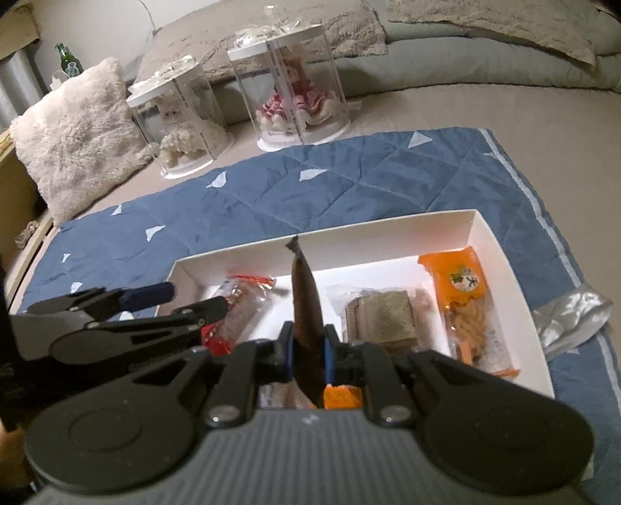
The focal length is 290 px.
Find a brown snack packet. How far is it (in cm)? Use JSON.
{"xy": [305, 295], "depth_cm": 11.1}
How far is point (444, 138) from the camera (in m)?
0.381
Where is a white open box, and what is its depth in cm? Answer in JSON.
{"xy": [496, 274], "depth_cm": 21.0}
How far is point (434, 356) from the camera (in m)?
0.081
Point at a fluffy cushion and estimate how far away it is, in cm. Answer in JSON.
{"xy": [78, 132], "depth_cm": 48.1}
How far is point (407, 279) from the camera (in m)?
0.265
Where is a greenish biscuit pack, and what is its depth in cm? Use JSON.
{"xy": [382, 317], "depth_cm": 21.0}
